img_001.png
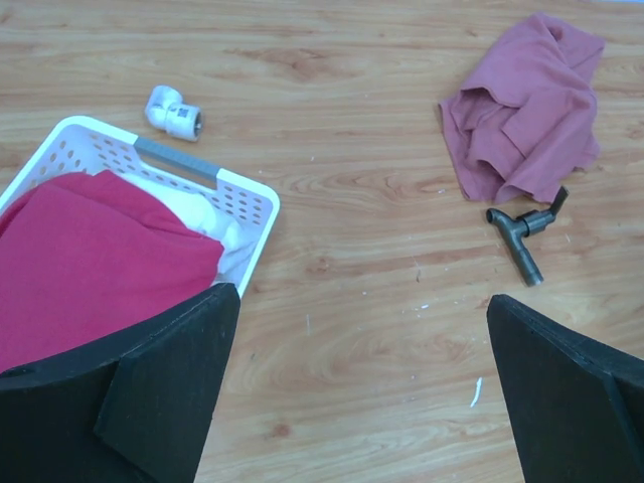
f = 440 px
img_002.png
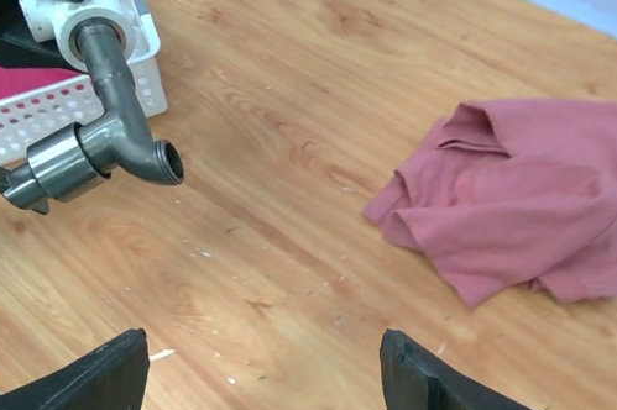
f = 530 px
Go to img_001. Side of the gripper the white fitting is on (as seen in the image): left
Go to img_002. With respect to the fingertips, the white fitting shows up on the left side of the frame.
